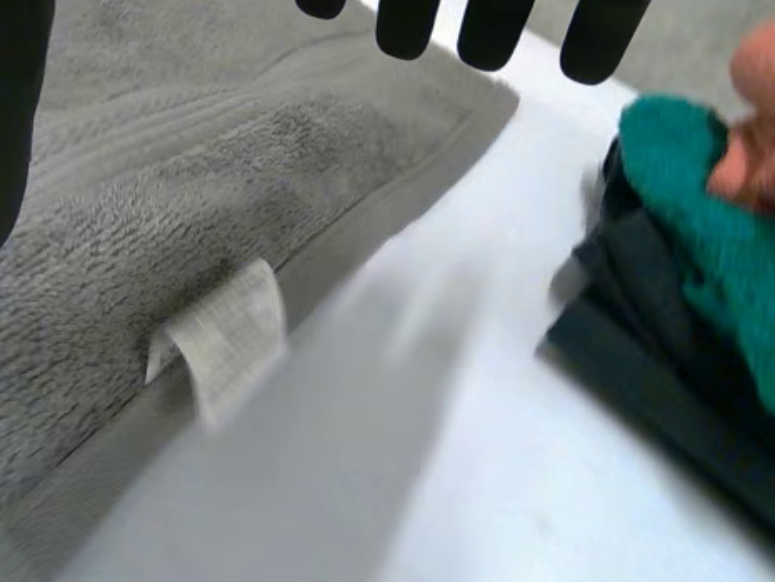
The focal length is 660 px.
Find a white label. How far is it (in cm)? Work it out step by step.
Location: (220, 336)
Edge pixels: (189, 306), (266, 378)
Span in pixels = √((266 − 189)² + (378 − 306)²) = 105 px
Physical span ≈ 3.2 cm
Depth = focal length × physical span ÷ span in pixels = 660 × 3.2 ÷ 105 = 20.1 cm
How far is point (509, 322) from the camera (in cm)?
26.1
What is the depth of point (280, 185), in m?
0.27
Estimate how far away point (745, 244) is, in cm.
21.1
